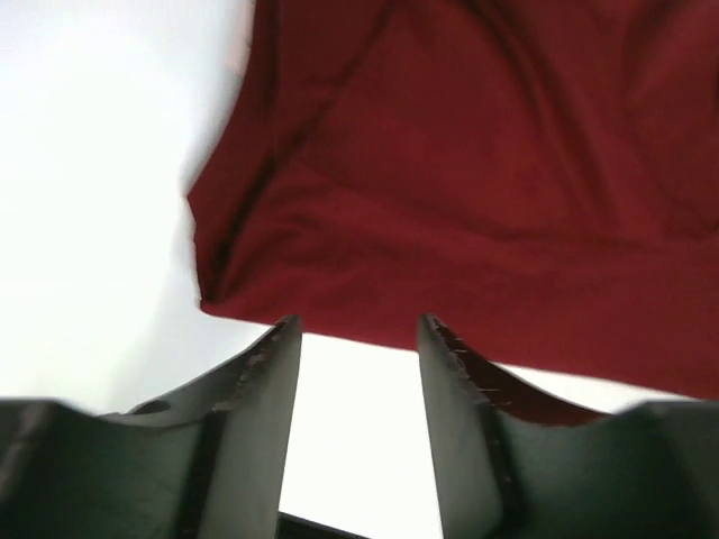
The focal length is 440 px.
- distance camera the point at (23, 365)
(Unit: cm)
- Somewhere near 26.6 centimeters.
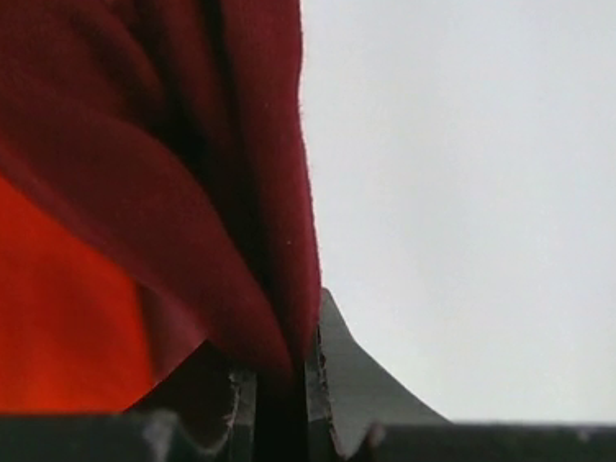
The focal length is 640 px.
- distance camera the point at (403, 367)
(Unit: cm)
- Somewhere near 34.9 centimeters.
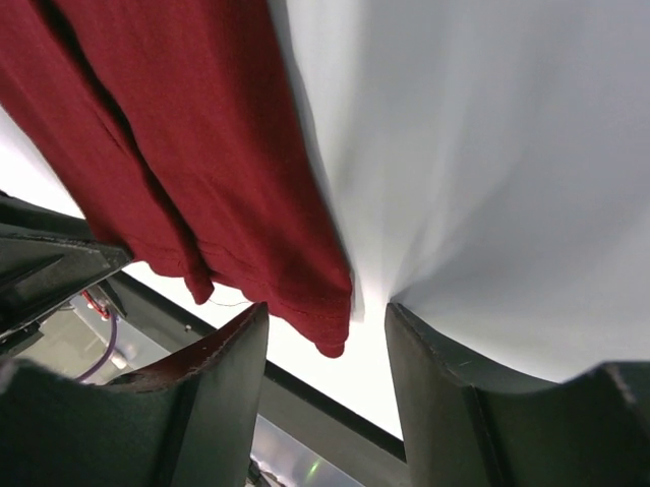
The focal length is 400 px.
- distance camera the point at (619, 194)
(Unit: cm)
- Somewhere near 7.6 centimeters.
